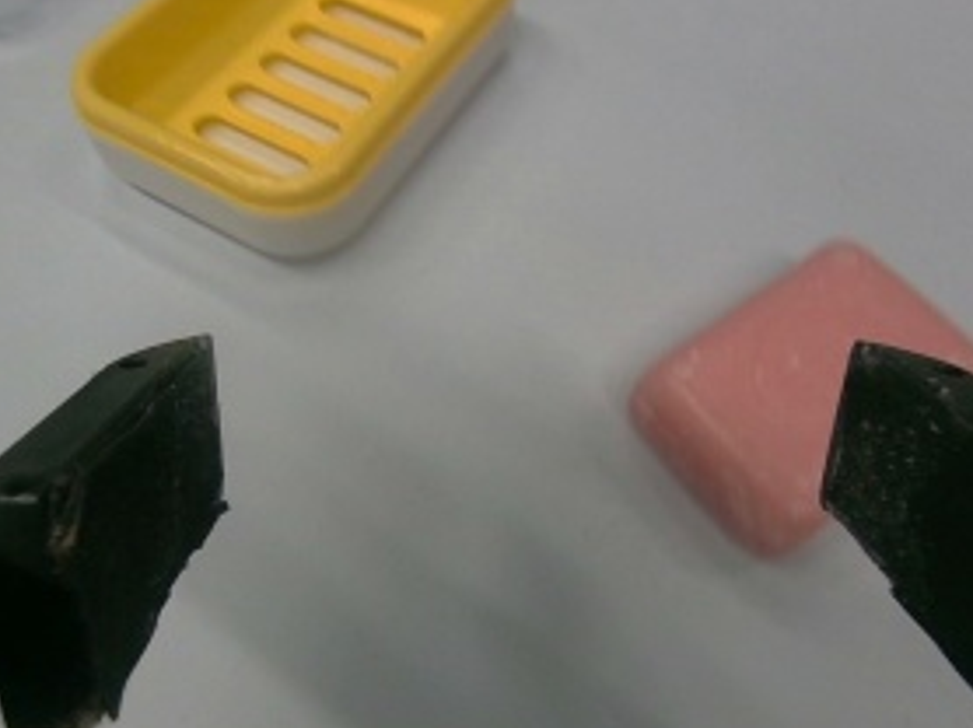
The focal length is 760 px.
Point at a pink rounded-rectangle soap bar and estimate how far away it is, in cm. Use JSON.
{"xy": [733, 404], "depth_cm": 17.7}
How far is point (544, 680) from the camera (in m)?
0.17
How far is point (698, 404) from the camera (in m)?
0.18
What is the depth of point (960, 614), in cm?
7.4
